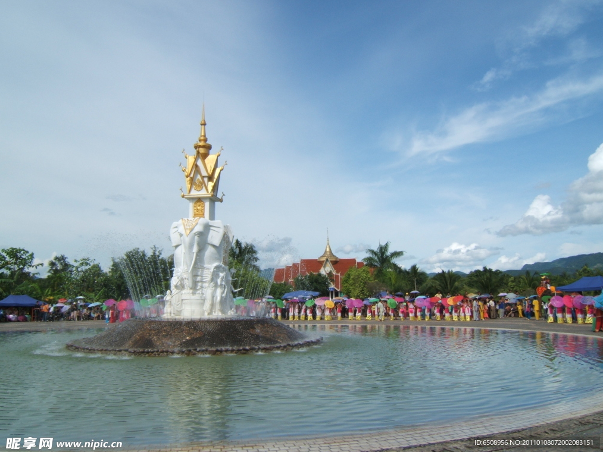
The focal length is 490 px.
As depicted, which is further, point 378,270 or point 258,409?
point 378,270

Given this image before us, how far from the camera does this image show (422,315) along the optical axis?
33.4 metres

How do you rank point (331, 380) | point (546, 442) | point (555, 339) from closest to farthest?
point (546, 442) → point (331, 380) → point (555, 339)

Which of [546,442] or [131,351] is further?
[131,351]

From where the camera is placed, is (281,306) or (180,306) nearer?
(180,306)

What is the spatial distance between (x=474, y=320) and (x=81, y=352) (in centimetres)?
2277

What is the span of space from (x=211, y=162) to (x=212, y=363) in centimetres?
1135

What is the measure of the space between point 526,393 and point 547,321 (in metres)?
21.8

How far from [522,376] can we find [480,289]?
44.2 metres

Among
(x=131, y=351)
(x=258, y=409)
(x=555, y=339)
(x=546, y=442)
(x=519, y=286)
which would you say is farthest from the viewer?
(x=519, y=286)

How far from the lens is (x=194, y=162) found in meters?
21.8

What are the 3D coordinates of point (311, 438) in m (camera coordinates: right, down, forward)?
(0.12, 2.75, 6.36)

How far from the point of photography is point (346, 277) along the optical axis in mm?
57534

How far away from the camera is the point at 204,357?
547 inches

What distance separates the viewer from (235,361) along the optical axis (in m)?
13.1

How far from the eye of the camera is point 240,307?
1057 inches

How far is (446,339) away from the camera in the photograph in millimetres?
18488

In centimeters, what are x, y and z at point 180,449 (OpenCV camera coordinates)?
(-142, 261, 574)

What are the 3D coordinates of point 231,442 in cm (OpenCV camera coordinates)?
(-88, 272, 619)

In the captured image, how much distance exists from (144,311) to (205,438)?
2390cm

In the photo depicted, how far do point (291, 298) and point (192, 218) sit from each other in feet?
53.1

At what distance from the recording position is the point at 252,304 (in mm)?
28341

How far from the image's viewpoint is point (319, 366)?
1224 centimetres
